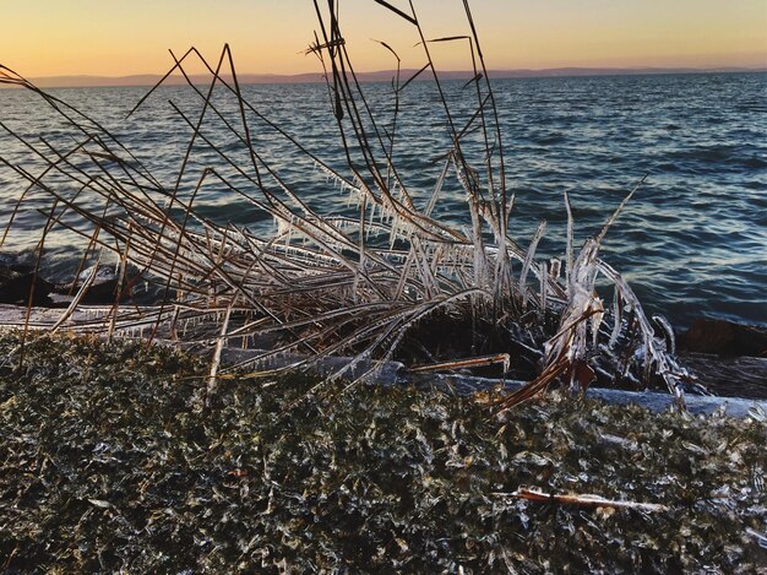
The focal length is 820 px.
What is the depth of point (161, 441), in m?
1.747
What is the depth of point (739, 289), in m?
4.082
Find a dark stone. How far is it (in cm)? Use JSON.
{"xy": [110, 288], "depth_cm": 345.9}
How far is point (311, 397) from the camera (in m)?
1.792
